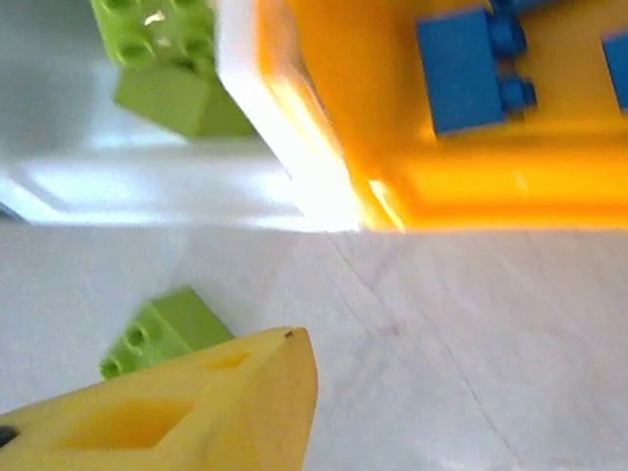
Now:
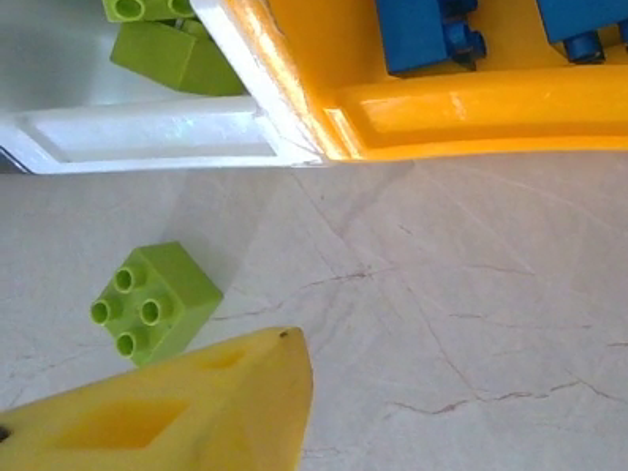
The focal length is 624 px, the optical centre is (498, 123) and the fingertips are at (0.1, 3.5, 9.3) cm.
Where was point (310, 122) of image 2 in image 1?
[353, 197]
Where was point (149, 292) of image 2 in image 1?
[164, 351]
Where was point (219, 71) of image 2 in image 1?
[236, 118]
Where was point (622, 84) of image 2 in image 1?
out of view
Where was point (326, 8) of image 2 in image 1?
[368, 68]
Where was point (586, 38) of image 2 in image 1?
out of view
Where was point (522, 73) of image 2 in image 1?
[593, 150]
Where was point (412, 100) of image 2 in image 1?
[468, 176]
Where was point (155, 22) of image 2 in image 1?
[163, 62]
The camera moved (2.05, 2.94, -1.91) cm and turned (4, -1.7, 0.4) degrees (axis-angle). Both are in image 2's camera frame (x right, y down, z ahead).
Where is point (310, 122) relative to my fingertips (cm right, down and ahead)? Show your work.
In image 1: (353, 197)
Lens distortion: small
With the camera's turn undone = (353, 197) rotated by (-4, 1.7, -0.4) degrees = (372, 242)
Shift in y = 242 − 122 = 120 px
Pixels from centre = 242 − 123 = 119 px
Depth = (focal length × move down − pixels from centre × move ahead) / shift = (624 × 2.94 − 119 × (-1.91)) / 120 = (1834.56 − (-227.29)) / 120 = 2061.85 / 120 = 17.2 cm
Right of the camera = (x − centre x) × depth / focal length = (310 − 498) × 17.2 / 624 = -5.2 cm
Down from the camera = (y − centre y) × depth / focal length = (122 − 123) × 17.2 / 624 = 0.0 cm
Offset = (right, down, depth) − fingertips = (-5.2, 0.0, 17.2) − (0.1, 3.5, 9.3) = (-5.3, -3.5, 7.9) cm
Between the fingers? no
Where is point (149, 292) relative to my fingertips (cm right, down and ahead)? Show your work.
In image 1: (164, 351)
Lens distortion: small
With the camera's turn undone = (164, 351) rotated by (-4, 1.7, -0.4) degrees = (180, 400)
Shift in y = 400 − 292 = 108 px
Pixels from centre = 400 − 123 = 277 px
Depth = (focal length × move down − pixels from centre × move ahead) / shift = (624 × 2.94 − 277 × (-1.91)) / 108 = (1834.56 − (-529.07)) / 108 = 2363.63 / 108 = 21.9 cm
Right of the camera ≈ -12.4 cm
Down from the camera ≈ 6.0 cm
Offset = (right, down, depth) − fingertips = (-12.4, 6.0, 21.9) − (0.1, 3.5, 9.3) = (-12.5, 2.5, 12.6) cm
Between the fingers? no
